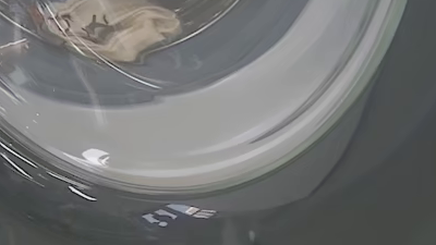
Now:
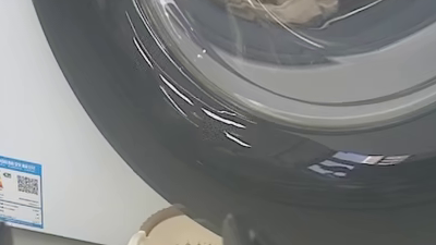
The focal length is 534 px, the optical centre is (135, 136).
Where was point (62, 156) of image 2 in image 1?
out of view
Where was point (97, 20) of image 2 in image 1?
out of view
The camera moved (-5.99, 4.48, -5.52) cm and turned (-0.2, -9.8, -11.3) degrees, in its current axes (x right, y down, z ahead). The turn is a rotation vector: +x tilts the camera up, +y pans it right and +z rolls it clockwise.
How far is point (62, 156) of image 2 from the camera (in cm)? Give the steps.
In image 1: out of view, so can't triangulate
Estimated depth ≈ 59.8 cm
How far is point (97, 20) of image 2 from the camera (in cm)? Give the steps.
In image 1: out of view, so can't triangulate
Estimated depth ≈ 46.4 cm
